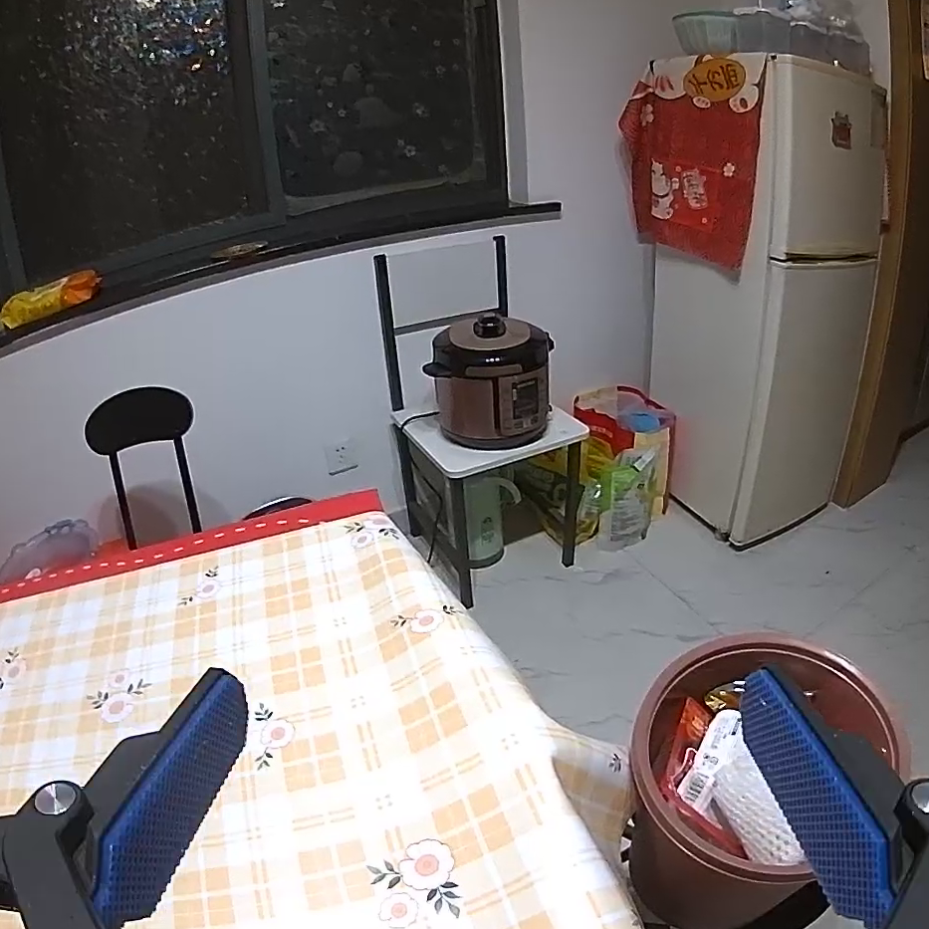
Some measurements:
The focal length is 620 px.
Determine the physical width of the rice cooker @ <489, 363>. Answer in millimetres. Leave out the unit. 260
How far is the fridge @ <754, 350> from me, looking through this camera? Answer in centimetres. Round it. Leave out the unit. 142
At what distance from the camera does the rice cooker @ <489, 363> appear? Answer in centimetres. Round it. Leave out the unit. 131
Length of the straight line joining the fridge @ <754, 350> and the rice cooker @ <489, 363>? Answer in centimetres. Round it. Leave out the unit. 69
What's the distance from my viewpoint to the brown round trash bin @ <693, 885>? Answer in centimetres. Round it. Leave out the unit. 43
